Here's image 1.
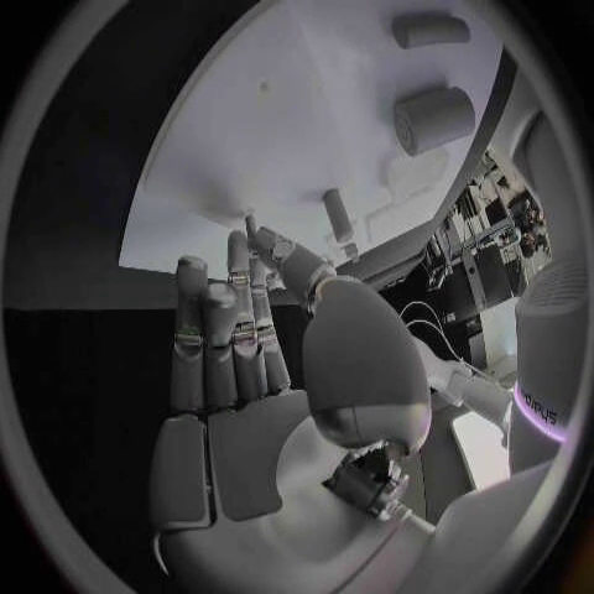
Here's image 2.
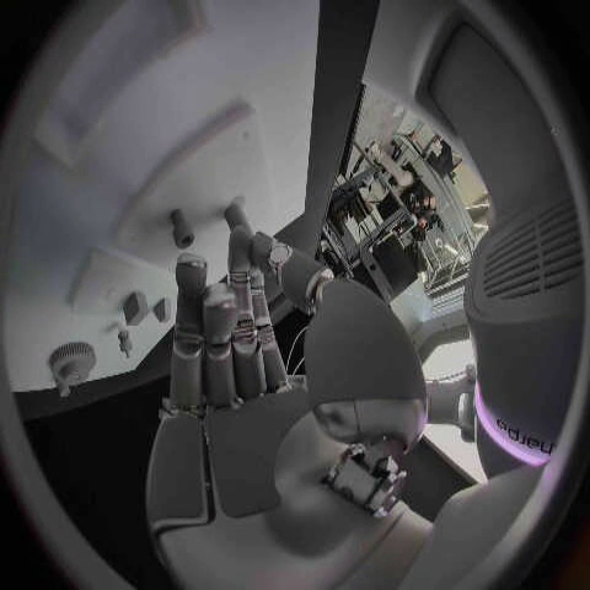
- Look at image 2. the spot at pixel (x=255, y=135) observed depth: 8.8 cm
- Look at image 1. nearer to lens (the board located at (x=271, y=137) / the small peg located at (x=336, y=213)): the board
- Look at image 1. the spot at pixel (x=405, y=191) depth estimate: 16.2 cm
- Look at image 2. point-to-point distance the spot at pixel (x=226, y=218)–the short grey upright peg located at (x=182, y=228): 4.6 cm
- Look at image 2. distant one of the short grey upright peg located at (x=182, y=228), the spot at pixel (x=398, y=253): the spot at pixel (x=398, y=253)
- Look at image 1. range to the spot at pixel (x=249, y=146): 7.8 cm
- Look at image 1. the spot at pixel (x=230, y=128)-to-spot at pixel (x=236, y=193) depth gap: 4.1 cm
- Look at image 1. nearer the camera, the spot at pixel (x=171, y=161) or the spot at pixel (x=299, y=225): the spot at pixel (x=171, y=161)
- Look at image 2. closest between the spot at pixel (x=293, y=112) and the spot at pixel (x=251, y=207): the spot at pixel (x=293, y=112)
